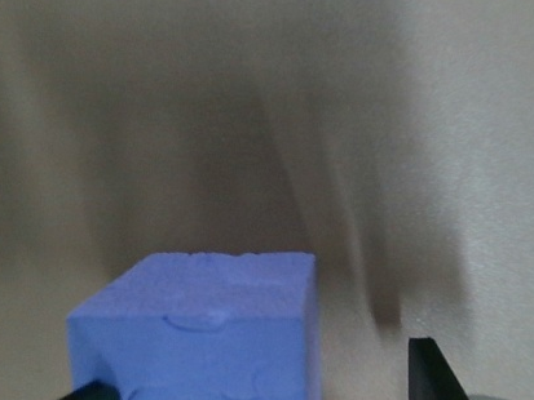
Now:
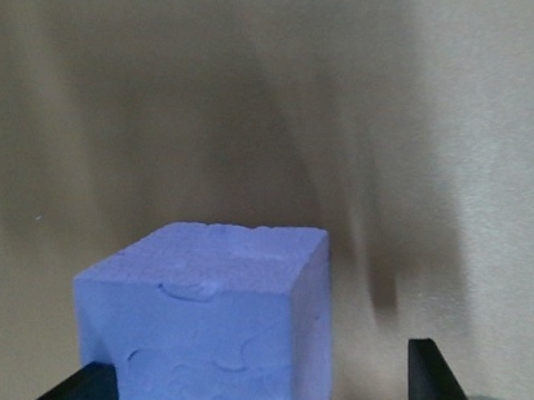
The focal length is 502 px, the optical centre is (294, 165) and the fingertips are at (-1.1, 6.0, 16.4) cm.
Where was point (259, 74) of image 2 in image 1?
[246, 84]
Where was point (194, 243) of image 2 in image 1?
[184, 273]
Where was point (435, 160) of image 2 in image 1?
[428, 171]
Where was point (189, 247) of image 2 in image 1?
[180, 277]
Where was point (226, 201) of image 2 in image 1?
[209, 226]
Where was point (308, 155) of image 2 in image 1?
[296, 173]
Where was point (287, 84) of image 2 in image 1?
[275, 95]
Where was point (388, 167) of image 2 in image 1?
[380, 180]
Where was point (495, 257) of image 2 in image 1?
[494, 266]
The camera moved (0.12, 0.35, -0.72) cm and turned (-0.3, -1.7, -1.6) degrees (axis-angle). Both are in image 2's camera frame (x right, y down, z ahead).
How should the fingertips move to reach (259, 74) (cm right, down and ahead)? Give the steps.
Match in image 1: (246, 84)
Lens distortion: small
Corrected for the turn = (246, 84) rotated by (0.3, 1.7, 1.6) degrees = (263, 80)
Shift in y = 80 - 74 = 6 px, too small to triangulate
Depth by eye ≈ 17.0 cm
Right of the camera = (x - centre x) · depth / focal length = (259 - 294) · 17.0 / 502 = -1.2 cm
Down from the camera = (y - centre y) · depth / focal length = (74 - 165) · 17.0 / 502 = -3.1 cm
From the fingertips = (right, down, depth) - fingertips = (-1.2, -3.1, 17.0) - (-1.1, 6.0, 16.4) = (-0.1, -9.1, 0.6) cm
Between the fingers? no
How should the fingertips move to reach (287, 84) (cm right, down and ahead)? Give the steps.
Match in image 1: (275, 95)
Lens distortion: small
Corrected for the turn = (275, 95) rotated by (0.3, 1.7, 1.6) degrees = (292, 92)
Shift in y = 92 - 84 = 8 px, too small to triangulate
Depth by eye ≈ 16.9 cm
Right of the camera = (x - centre x) · depth / focal length = (287 - 294) · 16.9 / 502 = -0.2 cm
Down from the camera = (y - centre y) · depth / focal length = (84 - 165) · 16.9 / 502 = -2.7 cm
From the fingertips = (right, down, depth) - fingertips = (-0.2, -2.7, 16.9) - (-1.1, 6.0, 16.4) = (0.9, -8.7, 0.5) cm
Between the fingers? no
